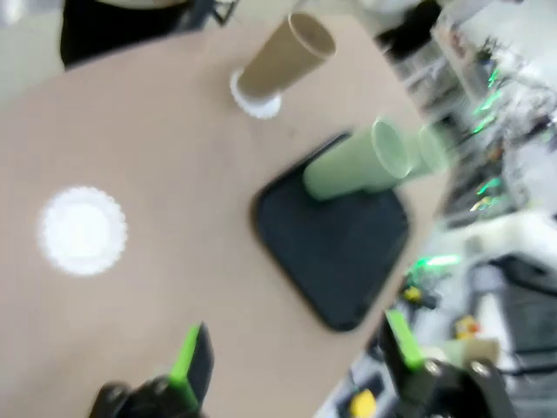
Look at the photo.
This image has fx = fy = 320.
[INFO] deeper object, the white lacy coaster located at (83, 230) vs the black tray located at (339, 248): The black tray
[INFO] range to the surface at (165, 191): 37.7 cm
[INFO] the brown cup located at (283, 57) camera range: 39.2 cm
[INFO] the surface at (463, 354) range from camera: 63.9 cm
